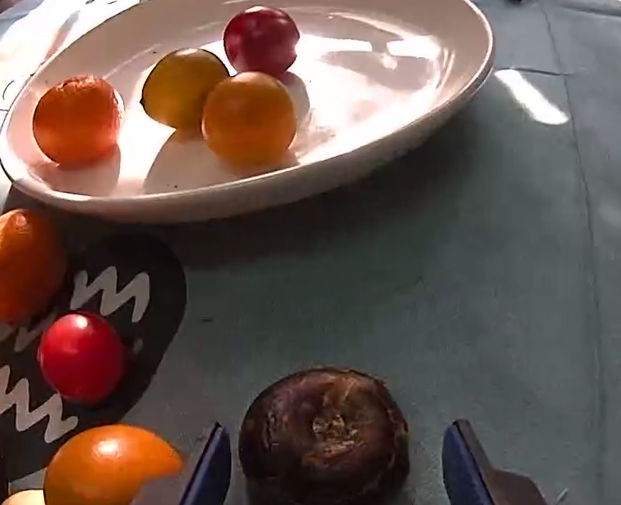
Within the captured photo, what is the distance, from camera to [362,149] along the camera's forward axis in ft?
0.523

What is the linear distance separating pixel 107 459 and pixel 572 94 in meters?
0.250

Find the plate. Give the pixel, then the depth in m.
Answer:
(428, 19), 0.267 m

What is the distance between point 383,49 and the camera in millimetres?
269

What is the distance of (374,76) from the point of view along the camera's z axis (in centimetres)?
24.9

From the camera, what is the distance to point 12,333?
0.180 metres

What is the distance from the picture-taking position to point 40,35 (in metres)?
0.398

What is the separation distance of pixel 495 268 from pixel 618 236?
5.0 cm

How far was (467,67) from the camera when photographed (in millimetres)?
211

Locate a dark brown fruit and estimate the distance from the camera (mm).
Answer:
(325, 440), 111 mm

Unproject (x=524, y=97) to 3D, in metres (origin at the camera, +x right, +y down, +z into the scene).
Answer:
(0.104, -0.079, 0.226)

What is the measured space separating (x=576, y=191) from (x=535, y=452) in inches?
4.19

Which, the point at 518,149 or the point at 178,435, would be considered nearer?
the point at 178,435

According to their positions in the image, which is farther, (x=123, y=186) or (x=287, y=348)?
(x=123, y=186)

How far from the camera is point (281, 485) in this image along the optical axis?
0.361 feet

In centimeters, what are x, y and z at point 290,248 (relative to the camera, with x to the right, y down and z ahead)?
(-0.7, -0.2, 18.4)

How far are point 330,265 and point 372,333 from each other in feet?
0.104

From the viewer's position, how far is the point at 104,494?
0.100 m
